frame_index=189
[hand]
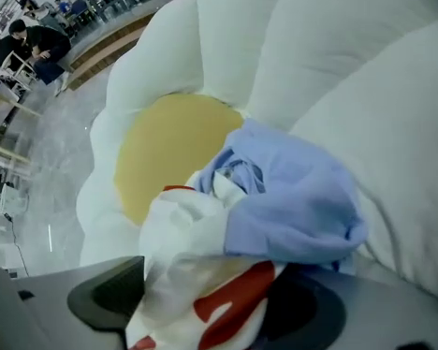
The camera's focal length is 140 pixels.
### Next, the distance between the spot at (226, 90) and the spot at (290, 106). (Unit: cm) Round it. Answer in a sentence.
The distance of the spot at (226, 90) from the spot at (290, 106) is about 17 centimetres.

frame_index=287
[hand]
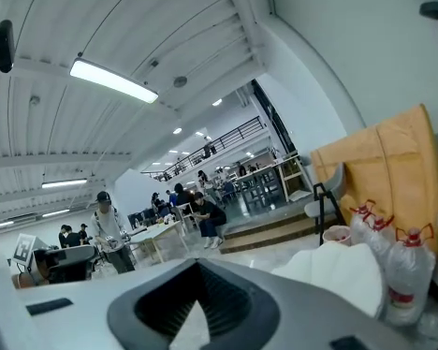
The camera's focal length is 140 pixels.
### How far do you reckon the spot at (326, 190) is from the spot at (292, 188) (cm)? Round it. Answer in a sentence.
The distance separating the spot at (326, 190) and the spot at (292, 188) is roughly 185 centimetres.

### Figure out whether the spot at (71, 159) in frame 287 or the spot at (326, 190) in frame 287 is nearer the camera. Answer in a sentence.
Between the spot at (71, 159) in frame 287 and the spot at (326, 190) in frame 287, the nearer to the camera turns out to be the spot at (326, 190) in frame 287.

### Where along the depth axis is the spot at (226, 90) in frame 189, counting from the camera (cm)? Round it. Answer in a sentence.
The range from the camera to the spot at (226, 90) in frame 189 is 30 centimetres.

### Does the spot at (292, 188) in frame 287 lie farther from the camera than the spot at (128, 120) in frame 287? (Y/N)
Y.

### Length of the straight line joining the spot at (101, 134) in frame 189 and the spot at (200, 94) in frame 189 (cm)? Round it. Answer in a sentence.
The real-world distance between the spot at (101, 134) in frame 189 and the spot at (200, 94) in frame 189 is approximately 33 centimetres.

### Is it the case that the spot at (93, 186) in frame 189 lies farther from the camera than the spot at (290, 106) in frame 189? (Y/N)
Y.

